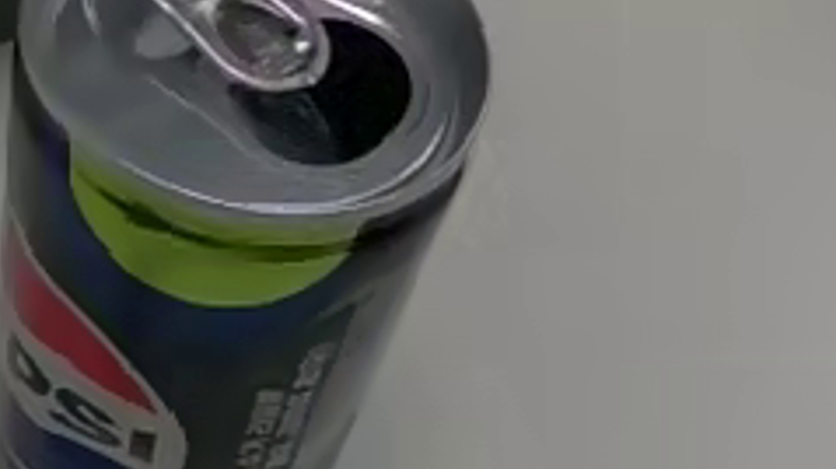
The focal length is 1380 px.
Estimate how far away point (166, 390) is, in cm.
15.7
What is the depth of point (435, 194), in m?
0.14
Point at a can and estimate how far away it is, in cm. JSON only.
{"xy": [225, 159], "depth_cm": 13.9}
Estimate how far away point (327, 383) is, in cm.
16.5
